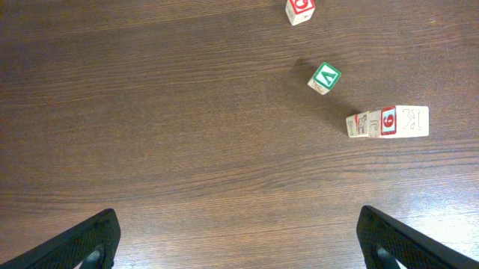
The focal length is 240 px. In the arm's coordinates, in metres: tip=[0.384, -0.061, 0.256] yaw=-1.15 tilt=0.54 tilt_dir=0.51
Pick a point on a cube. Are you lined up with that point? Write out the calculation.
Cube: pixel (295, 12)
Where the gripper would land: (249, 173)
Error right in the image ≈ 0.063 m
Error up in the image ≈ 0.227 m
Image right, in the arm's axes = (cos(yaw), sin(yaw)) = (cos(-1.15), sin(-1.15)) = (0.408, -0.913)
Image up, in the arm's axes = (-sin(yaw), cos(yaw)) = (0.913, 0.408)
Move = error right · image right + error up · image up = 0.063 · (0.408, -0.913) + 0.227 · (0.913, 0.408) = (0.233, 0.035) m
Goal = tip + move = (0.384, -0.061) + (0.233, 0.035) = (0.617, -0.026) m
Distance to move = √(0.233² + 0.035²) = 0.236 m
Lined up (within 0.02 m)? 0.236 ≥ 0.02, so no
